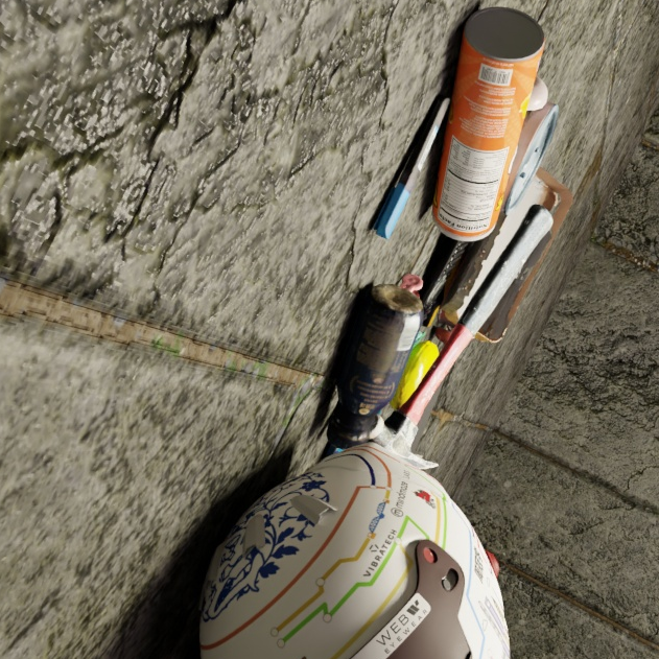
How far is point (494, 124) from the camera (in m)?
0.782
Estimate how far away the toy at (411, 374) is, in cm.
112.6
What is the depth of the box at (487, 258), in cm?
110.9
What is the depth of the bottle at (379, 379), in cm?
85.8
